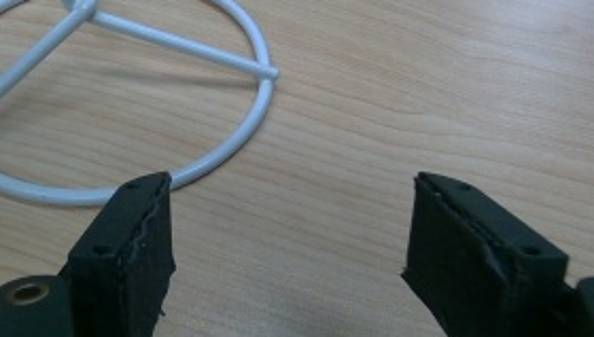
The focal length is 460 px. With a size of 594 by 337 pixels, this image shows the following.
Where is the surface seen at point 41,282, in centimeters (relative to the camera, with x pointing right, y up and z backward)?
(-3.7, -1.7, -6.3)

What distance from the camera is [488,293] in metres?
0.076

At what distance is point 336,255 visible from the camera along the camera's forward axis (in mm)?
149

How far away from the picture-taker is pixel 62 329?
55mm

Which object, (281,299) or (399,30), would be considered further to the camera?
(399,30)

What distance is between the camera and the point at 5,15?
0.195 m

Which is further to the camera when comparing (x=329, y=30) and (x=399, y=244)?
(x=329, y=30)

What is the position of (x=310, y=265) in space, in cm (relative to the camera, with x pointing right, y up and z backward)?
(0.4, -3.1, -14.5)

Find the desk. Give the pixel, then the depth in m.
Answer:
(461, 60), 0.219 m

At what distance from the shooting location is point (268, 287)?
0.455 feet

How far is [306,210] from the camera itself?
15.7cm

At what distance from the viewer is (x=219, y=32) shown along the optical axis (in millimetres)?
207

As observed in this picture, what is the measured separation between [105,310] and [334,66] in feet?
0.525

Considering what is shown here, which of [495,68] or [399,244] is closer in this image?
[399,244]

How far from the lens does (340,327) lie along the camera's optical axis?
0.135 m

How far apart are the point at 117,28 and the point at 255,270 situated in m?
0.106

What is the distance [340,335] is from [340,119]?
0.085m

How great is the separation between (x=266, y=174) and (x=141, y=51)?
0.082 metres
